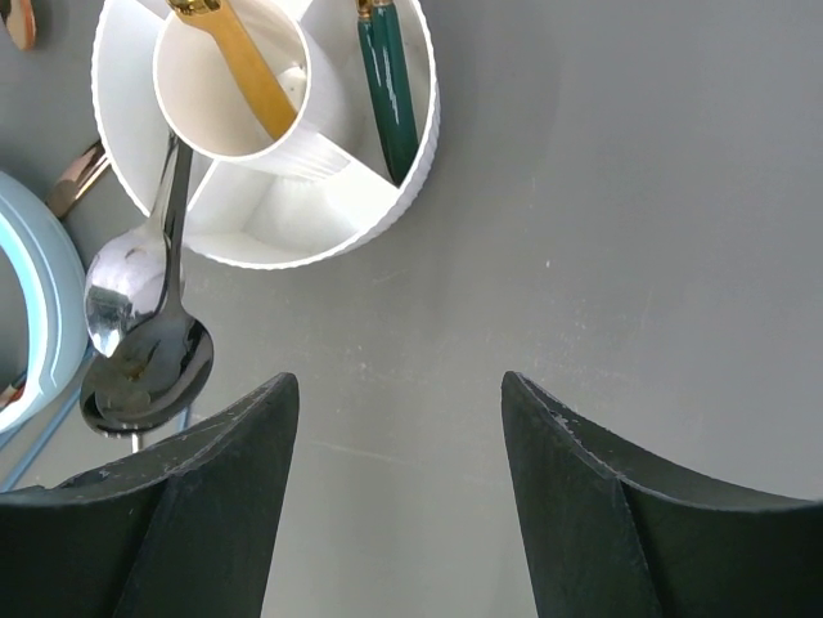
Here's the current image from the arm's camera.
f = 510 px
left or right of the jaws: the gold utensil located at [215, 18]
From what I can see, left.
Depth estimate for the round white holder located at [270, 218], please. [mm]
288 mm, roughly.
from the fingertips, is the dark shiny spoon located at [135, 389] under 200 mm away
yep
Estimate the left/right move needed to align the gripper with the round white holder located at [270, 218]. [mm]
Should be 76 mm left.
